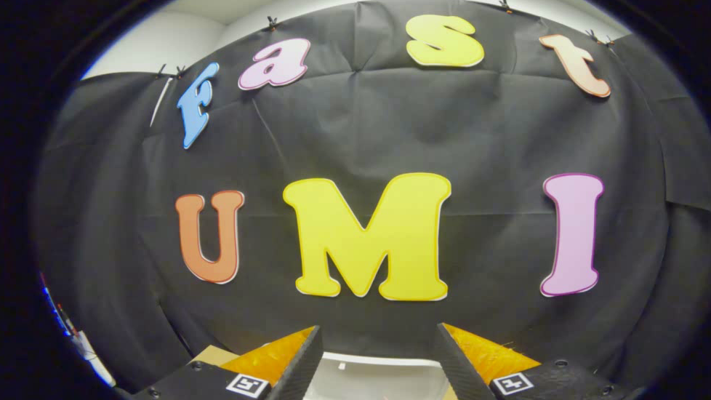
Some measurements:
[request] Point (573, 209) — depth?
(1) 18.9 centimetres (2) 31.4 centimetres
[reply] 2
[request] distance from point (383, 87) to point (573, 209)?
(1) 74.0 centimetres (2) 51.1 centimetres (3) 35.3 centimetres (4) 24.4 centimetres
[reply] 2
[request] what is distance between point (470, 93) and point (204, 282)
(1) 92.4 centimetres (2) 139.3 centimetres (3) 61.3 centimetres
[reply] 1
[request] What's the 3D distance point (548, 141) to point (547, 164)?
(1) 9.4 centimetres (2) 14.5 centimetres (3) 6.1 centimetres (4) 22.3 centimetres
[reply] 3
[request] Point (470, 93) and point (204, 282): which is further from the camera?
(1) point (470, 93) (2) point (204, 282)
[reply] 2
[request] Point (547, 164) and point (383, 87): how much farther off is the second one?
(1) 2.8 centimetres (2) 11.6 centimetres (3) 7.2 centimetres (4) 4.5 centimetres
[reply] 2
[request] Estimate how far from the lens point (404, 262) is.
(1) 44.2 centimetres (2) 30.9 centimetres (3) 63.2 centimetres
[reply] 1
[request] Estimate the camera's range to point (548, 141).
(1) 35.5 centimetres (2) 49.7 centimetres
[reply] 1
